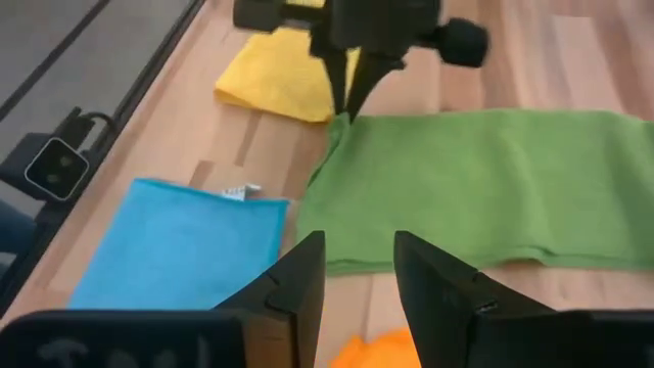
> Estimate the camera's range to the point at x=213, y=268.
approximately 245mm
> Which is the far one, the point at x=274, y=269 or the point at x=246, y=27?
the point at x=246, y=27
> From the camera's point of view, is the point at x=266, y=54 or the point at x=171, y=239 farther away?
the point at x=266, y=54
